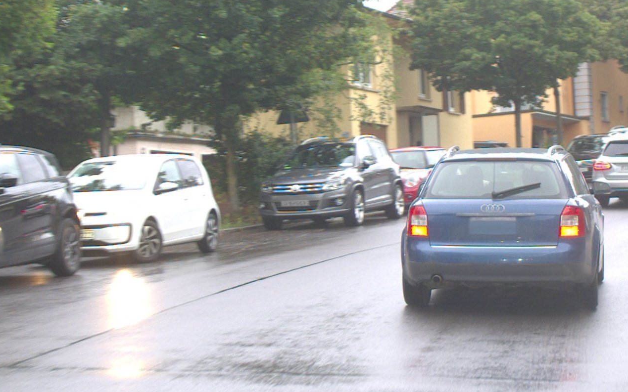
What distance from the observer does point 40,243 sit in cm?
1876

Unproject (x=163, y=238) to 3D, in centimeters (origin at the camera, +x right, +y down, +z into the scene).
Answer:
(-201, 56, 2252)

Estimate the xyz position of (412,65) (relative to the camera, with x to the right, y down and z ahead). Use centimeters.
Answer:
(330, -435, 5676)

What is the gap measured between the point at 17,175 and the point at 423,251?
238 inches

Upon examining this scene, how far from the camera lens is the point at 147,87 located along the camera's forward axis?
110 ft

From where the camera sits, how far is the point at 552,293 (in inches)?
560

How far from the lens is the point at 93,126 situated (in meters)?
35.1

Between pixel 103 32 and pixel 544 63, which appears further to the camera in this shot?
pixel 544 63

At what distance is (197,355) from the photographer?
40.0ft

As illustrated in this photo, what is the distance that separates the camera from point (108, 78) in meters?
31.6

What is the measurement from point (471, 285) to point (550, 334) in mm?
781

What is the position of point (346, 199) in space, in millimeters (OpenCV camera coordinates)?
(585, 70, 30630)

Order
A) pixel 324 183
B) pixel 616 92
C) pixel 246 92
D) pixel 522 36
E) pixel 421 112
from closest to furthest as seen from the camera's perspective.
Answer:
pixel 324 183 → pixel 246 92 → pixel 522 36 → pixel 421 112 → pixel 616 92

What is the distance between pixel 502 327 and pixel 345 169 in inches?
677

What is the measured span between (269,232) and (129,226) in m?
8.09

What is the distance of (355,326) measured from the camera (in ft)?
46.0

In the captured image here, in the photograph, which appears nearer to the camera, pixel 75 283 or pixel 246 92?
pixel 75 283

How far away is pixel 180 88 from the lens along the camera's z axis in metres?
35.0

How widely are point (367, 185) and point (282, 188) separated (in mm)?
1582

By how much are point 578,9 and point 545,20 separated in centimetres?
172

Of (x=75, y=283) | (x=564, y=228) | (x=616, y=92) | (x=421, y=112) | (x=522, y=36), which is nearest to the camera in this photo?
(x=564, y=228)

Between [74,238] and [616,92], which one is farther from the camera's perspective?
[616,92]

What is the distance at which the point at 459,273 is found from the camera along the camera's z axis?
1413 cm
